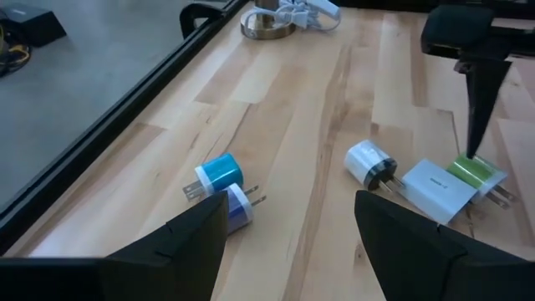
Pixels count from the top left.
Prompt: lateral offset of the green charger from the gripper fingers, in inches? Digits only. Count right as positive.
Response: 6.3

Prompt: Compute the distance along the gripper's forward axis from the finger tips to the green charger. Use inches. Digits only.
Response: 4.0

